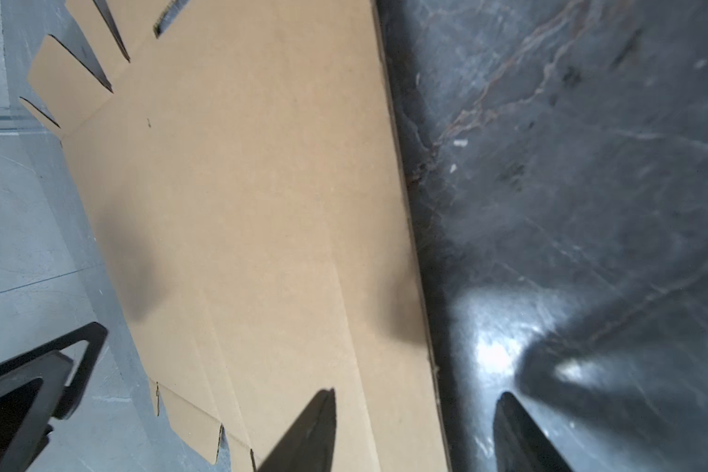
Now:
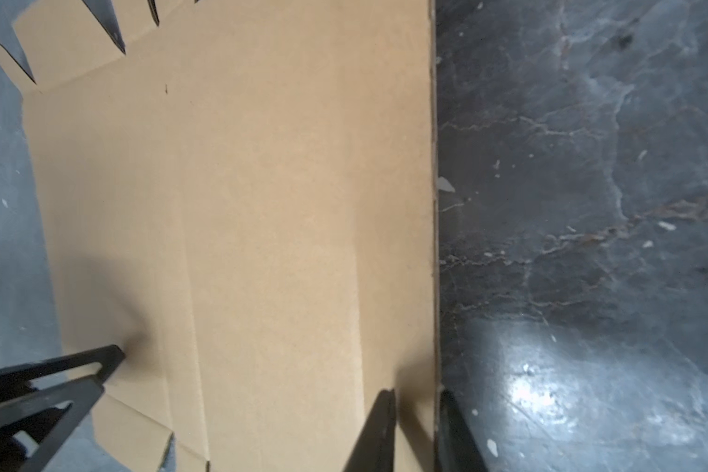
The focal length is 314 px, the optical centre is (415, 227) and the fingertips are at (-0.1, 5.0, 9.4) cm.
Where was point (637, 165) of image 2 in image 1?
[417, 91]
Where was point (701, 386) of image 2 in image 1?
[545, 302]
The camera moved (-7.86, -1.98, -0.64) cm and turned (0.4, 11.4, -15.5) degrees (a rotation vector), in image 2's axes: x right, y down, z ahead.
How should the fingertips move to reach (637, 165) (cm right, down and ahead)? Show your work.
In image 1: (417, 91)
Lens distortion: small
With the camera's turn undone = (417, 91) rotated by (-0.4, -11.4, 15.5) degrees = (391, 90)
Shift in x = 391 − 637 = -246 px
Pixels from centre = 391 − 415 = -24 px
Depth = (focal length × move right − pixels from centre × move ahead) ÷ shift = (314 × (-7.86) − (-24) × (-0.64)) ÷ (-246) = (-2468.04 − 15.36) ÷ (-246) = -2483.4 ÷ (-246) = 10.1 cm
Right of the camera = (x − centre x) × depth ÷ focal length = (637 − 415) × 10.1 ÷ 314 = 7.1 cm
Down from the camera = (y − centre y) × depth ÷ focal length = (165 − 227) × 10.1 ÷ 314 = -2.0 cm
From the fingertips = (right, down, depth) − fingertips = (7.1, -2.0, 10.1) − (-0.1, 5.0, 9.4) = (7.2, -7.0, 0.7) cm
Between the fingers? no
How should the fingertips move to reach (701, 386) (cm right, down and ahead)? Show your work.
In image 1: (545, 302)
Lens distortion: small
With the camera's turn undone = (545, 302) rotated by (-0.4, -11.4, 15.5) degrees = (454, 323)
Shift in x = 454 − 701 = -247 px
Pixels from centre = 454 − 415 = 39 px
Depth = (focal length × move right − pixels from centre × move ahead) ÷ shift = (314 × (-7.86) − 39 × (-0.64)) ÷ (-247) = (-2468.04 − (-24.96)) ÷ (-247) = -2443.08 ÷ (-247) = 9.9 cm
Right of the camera ≈ 9.1 cm
Down from the camera ≈ 4.7 cm
From the fingertips = (right, down, depth) − fingertips = (9.1, 4.7, 9.9) − (-0.1, 5.0, 9.4) = (9.2, -0.3, 0.5) cm
Between the fingers? no
